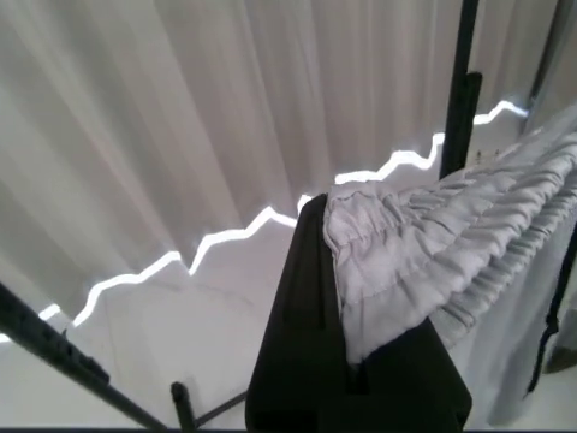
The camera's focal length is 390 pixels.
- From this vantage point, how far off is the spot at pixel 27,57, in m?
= 0.884
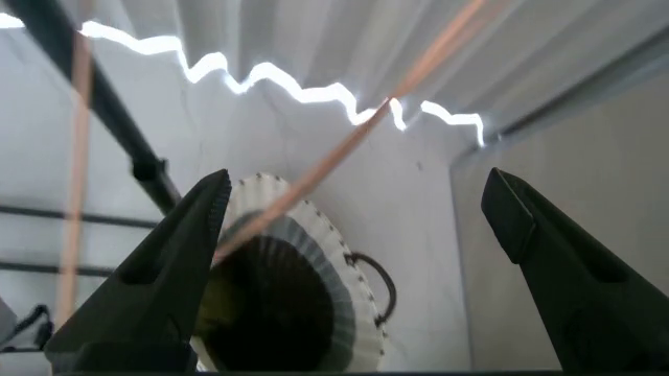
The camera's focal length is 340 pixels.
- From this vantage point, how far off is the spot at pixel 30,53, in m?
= 1.021
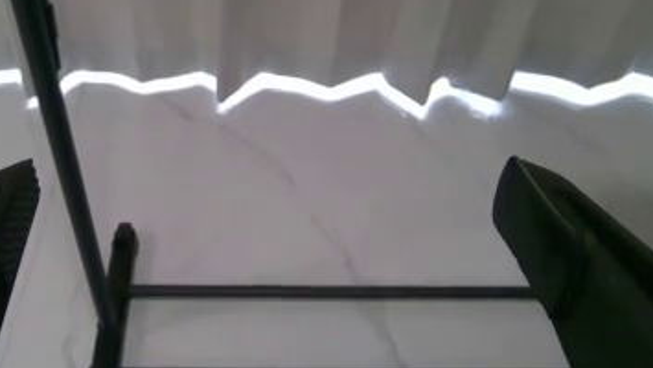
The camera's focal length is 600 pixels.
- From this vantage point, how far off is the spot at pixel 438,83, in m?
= 1.363
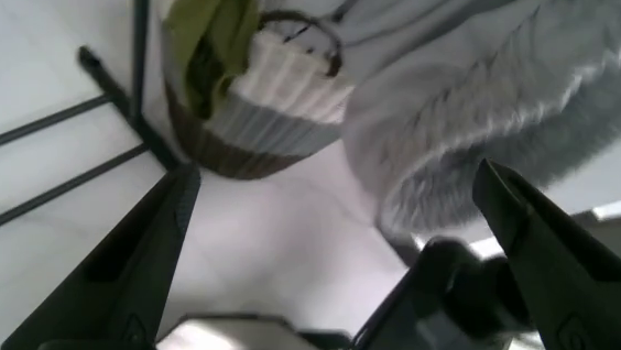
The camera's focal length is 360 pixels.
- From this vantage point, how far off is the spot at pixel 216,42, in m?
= 0.445
